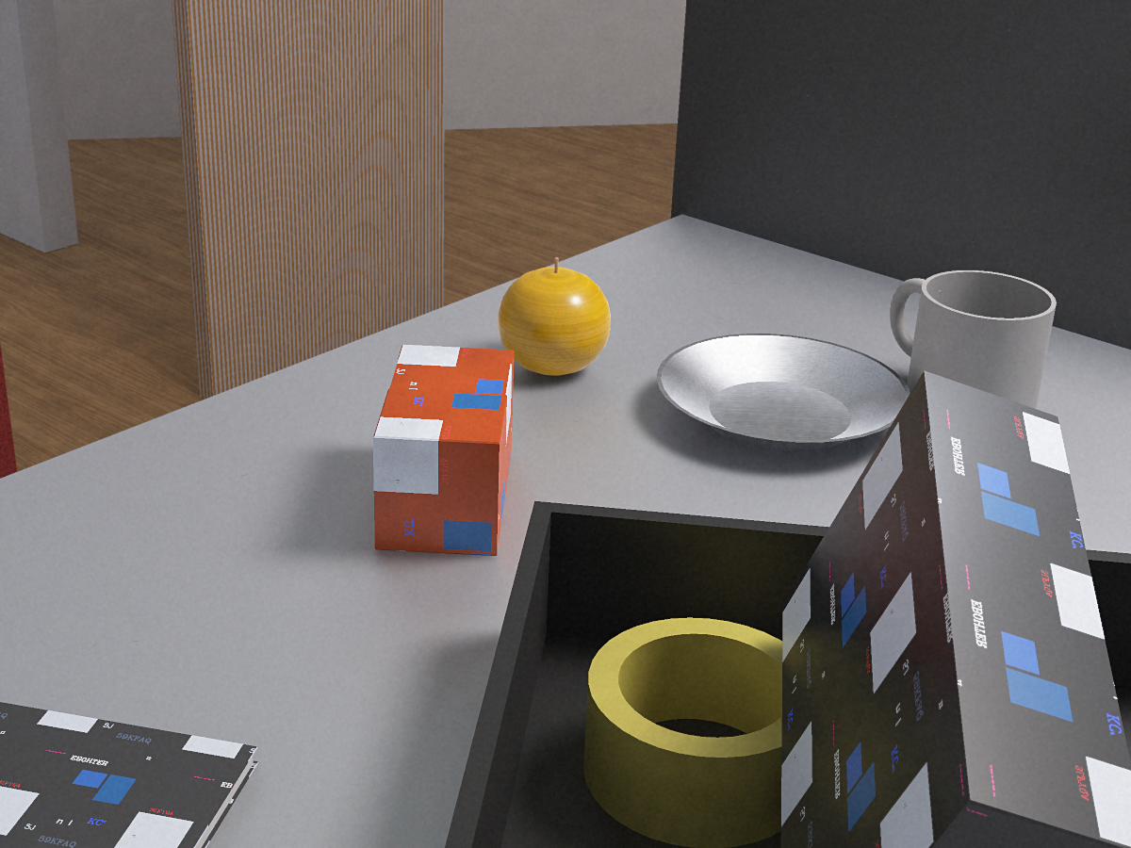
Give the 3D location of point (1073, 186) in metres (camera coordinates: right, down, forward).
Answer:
(0.369, -0.173, 1.163)

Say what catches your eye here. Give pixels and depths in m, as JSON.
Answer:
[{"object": "box", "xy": [444, 450], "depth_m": 0.854}, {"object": "mug", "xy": [977, 339], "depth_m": 1.012}]

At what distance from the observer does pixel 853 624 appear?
622mm

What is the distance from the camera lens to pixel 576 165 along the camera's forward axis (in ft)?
13.084

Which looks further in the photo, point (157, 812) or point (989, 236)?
point (989, 236)

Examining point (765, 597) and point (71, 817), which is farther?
point (765, 597)

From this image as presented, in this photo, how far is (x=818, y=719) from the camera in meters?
0.626

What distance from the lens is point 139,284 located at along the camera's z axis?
3.185 metres

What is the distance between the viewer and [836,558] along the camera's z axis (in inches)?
26.37

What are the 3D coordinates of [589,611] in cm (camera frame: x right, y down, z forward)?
(1.2, 9.4, 80.2)

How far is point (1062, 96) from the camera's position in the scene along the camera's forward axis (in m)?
1.146

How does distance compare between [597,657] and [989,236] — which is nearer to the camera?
[597,657]

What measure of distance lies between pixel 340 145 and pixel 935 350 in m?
1.878

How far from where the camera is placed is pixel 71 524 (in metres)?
0.895

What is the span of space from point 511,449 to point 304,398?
0.508 ft

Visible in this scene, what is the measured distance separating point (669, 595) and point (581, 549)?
4.9cm

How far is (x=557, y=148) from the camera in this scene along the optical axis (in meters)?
4.109

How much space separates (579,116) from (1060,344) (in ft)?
10.556
